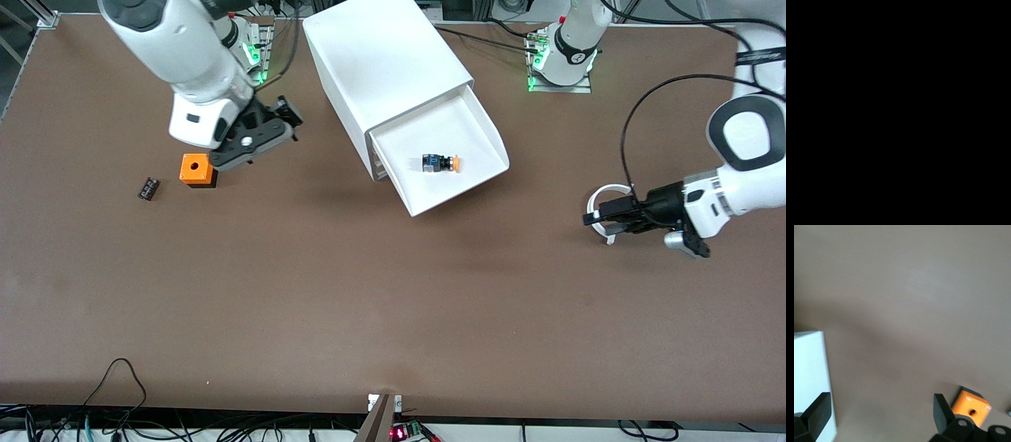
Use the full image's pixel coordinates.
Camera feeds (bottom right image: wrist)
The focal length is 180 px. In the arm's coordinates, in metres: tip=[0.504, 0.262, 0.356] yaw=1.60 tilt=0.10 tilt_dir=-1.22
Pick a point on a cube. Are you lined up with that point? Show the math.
Cube: pixel (971, 407)
Where the gripper would land: (901, 336)
Error right in the picture ≈ 0.194 m
Error up in the picture ≈ -0.191 m
Picture right, in the arm's axes = (cos(yaw), sin(yaw)) = (cos(1.60), sin(1.60)) = (-0.029, 1.000)
Picture up, in the arm's axes = (-sin(yaw), cos(yaw)) = (-1.000, -0.029)
Move = error right · picture right + error up · picture up = 0.194 · (-0.029, 1.000) + (-0.191) · (-1.000, -0.029) = (0.185, 0.200) m
Target = tip + move = (0.504, 0.262) + (0.185, 0.200) = (0.689, 0.462) m
Length of the move = √(0.185² + 0.200²) = 0.272 m
Lined up (within 0.02 m)? 0.272 ≥ 0.02, so no
